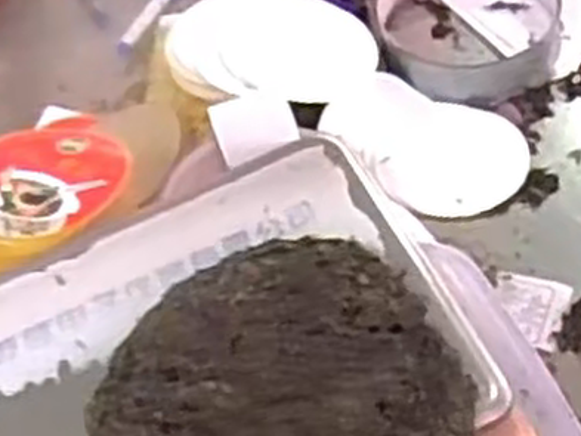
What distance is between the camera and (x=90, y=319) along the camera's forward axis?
2.094ft

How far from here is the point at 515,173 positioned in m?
1.021

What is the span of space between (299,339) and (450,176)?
1.574 feet

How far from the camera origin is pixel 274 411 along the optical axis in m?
0.554

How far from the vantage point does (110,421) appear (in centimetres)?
57.3

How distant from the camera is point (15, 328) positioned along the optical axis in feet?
2.099

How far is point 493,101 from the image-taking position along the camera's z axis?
107.5 cm

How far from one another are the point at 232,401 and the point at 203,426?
1.9cm

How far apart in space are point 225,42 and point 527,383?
20.72 inches

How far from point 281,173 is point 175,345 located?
13.9 cm

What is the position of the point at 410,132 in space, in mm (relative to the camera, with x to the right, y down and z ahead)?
(113, -81, 1052)

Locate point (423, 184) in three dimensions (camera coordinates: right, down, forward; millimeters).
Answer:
(123, -31, 1024)

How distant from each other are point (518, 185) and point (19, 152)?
43.3 centimetres

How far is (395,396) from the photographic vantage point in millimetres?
546

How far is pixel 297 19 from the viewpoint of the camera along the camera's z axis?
111.9 cm

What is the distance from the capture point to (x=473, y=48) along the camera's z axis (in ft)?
3.655

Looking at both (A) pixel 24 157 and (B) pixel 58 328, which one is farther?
(A) pixel 24 157

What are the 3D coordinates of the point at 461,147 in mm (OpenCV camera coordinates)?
(161, -67, 1042)

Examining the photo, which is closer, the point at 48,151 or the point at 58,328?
the point at 58,328

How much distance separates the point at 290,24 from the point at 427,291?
56.5 centimetres
